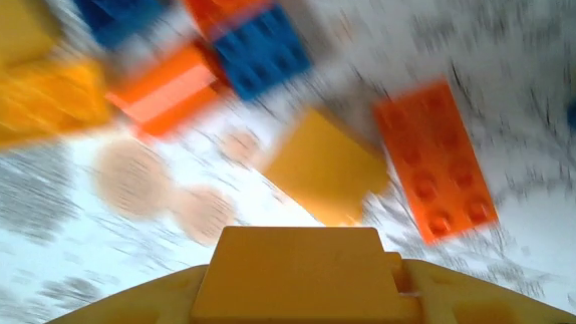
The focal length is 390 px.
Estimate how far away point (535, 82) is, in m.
0.158
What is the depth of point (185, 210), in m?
0.188
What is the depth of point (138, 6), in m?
0.159
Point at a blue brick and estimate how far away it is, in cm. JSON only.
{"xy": [263, 53], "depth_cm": 15.3}
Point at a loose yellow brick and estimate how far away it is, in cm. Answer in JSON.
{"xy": [323, 164], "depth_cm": 14.4}
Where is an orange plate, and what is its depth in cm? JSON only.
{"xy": [436, 158], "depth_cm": 15.7}
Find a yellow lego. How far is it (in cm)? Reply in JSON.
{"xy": [303, 279], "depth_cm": 7.6}
